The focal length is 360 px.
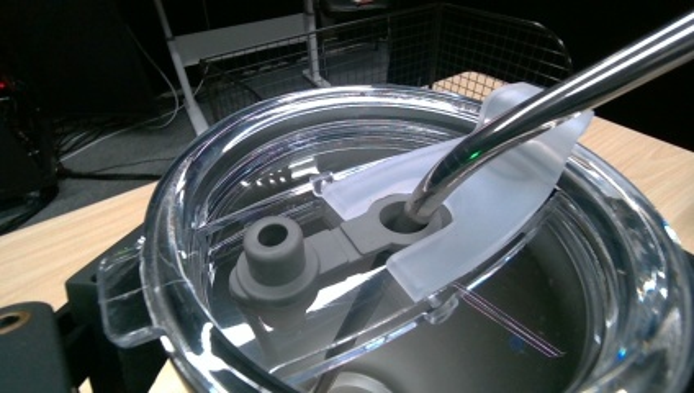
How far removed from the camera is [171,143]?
175.3cm

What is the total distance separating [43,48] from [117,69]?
30.7 cm

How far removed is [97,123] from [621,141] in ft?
7.485

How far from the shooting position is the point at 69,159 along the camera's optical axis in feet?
5.473

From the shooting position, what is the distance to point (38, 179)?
1.355 m

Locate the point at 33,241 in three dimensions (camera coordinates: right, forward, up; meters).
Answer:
(-0.344, 0.386, -0.049)

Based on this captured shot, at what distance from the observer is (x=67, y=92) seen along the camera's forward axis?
5.487 ft

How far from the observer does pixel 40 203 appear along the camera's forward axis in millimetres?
1399

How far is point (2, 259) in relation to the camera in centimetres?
36.9

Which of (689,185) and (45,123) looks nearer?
(689,185)

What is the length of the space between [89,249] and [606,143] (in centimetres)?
66.6

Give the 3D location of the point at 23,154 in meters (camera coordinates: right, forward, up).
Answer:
(-1.188, 1.295, 0.155)

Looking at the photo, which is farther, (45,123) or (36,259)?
(45,123)

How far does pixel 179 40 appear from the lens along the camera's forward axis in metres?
1.765

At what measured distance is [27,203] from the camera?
1394 mm

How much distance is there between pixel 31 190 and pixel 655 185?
72.69 inches

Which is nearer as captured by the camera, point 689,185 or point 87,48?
point 689,185
